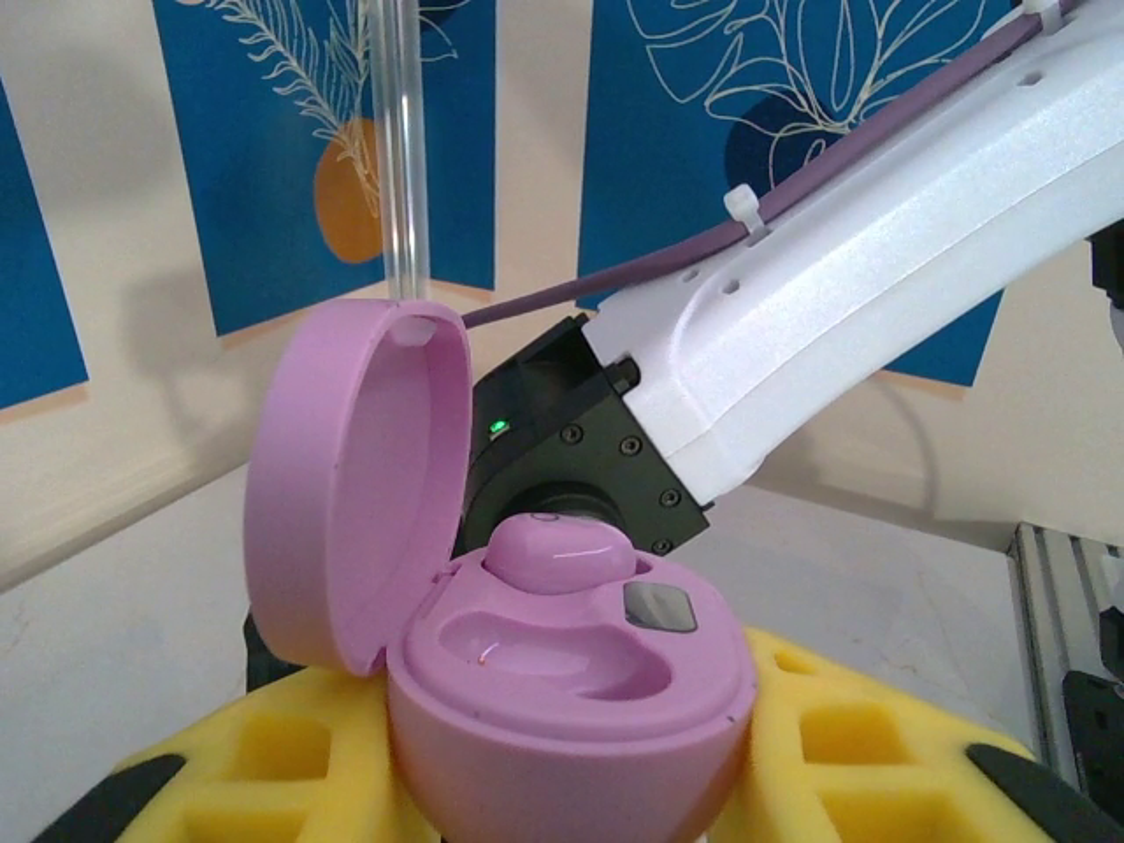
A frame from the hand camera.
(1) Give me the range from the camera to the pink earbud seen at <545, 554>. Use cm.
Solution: About 8.6 centimeters
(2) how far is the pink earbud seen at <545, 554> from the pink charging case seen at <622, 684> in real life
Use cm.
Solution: About 2.1 centimeters
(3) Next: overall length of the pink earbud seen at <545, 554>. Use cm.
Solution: About 2.0 centimeters
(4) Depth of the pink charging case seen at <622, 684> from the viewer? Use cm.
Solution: About 7.0 centimeters
